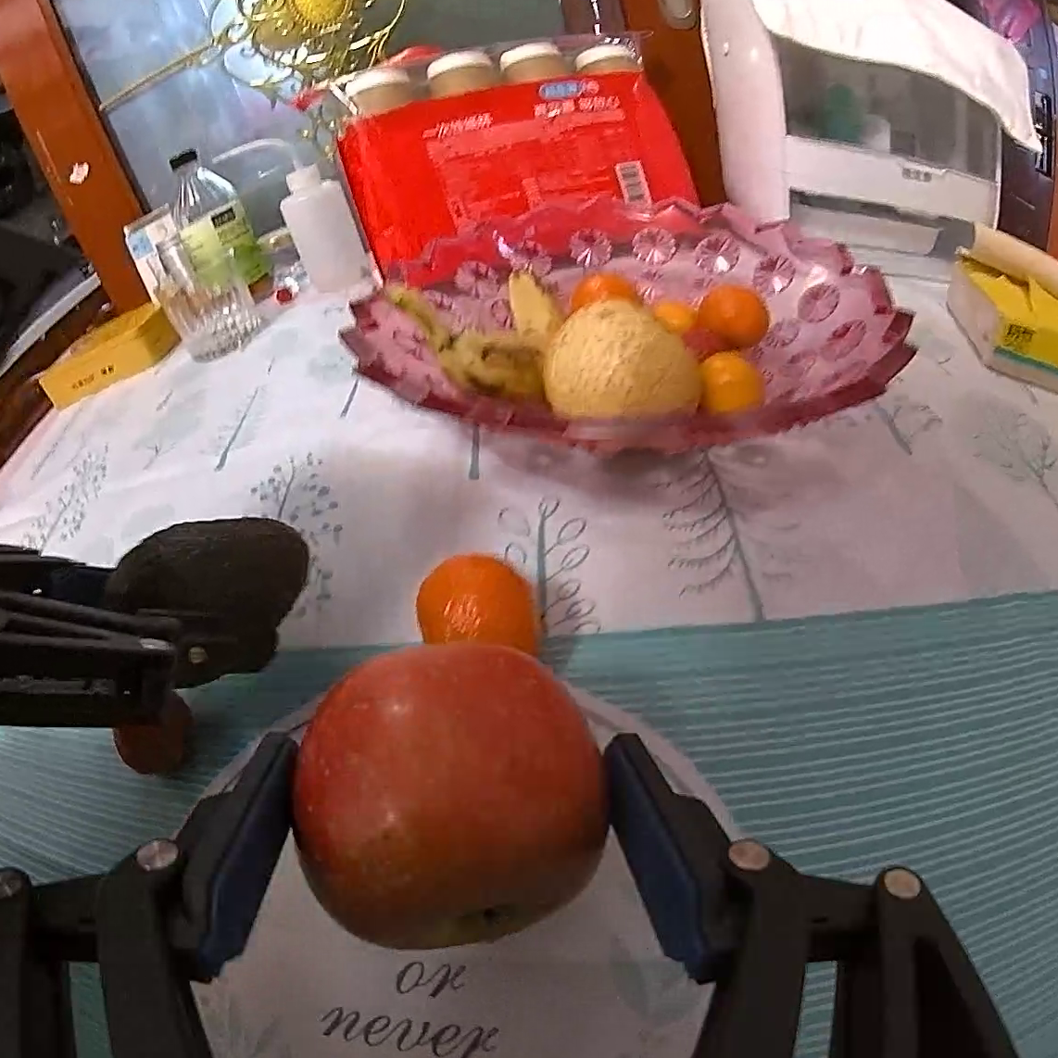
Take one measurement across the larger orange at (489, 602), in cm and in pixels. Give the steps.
Real span ≈ 3.6 cm
Endpoints: (417, 594), (534, 607)
Span in pixels = √((534 - 417)² + (607 - 594)²) = 118 px
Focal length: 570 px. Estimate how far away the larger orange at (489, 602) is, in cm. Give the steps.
Distance = focal length · real span / span in pixels = 570 · 3.6 / 118 = 17.4 cm
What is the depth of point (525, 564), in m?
0.222
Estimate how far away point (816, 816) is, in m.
0.135
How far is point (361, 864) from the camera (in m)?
0.083
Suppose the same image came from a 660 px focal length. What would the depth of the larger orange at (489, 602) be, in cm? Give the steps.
Distance = focal length · real span / span in pixels = 660 · 3.6 / 118 = 20.1 cm
